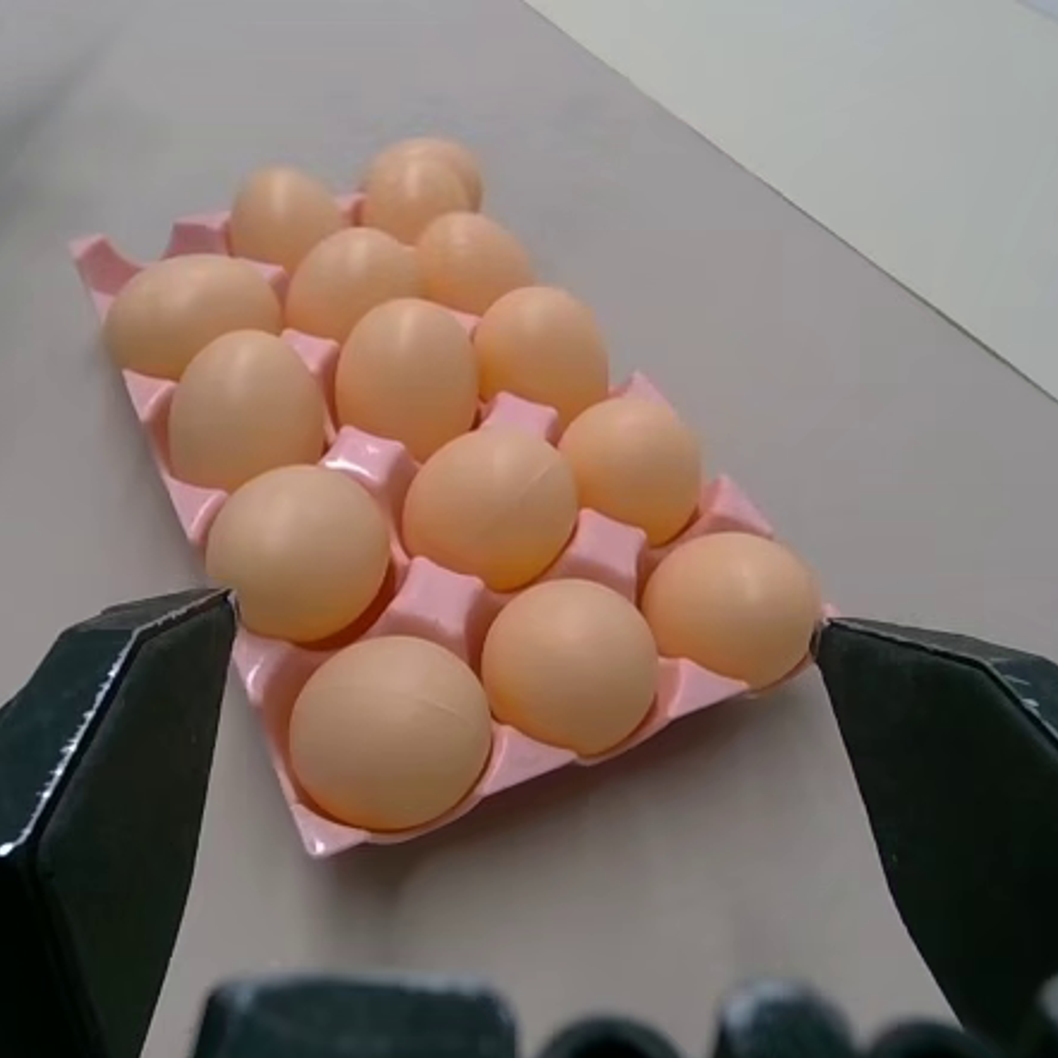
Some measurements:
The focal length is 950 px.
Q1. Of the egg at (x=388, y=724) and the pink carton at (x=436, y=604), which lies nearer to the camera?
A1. The egg, it seems.

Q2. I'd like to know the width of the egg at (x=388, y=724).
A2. Approximately 4 cm.

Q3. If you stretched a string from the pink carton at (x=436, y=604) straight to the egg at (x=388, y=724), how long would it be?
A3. Just about 4 cm.

